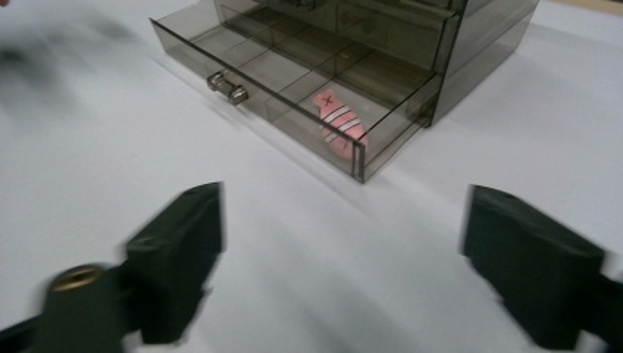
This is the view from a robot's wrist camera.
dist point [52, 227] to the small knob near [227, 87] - 130 mm
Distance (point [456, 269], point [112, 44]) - 348 mm
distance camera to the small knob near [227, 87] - 217 mm
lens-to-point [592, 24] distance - 277 mm
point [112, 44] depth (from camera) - 306 mm
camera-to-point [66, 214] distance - 178 mm
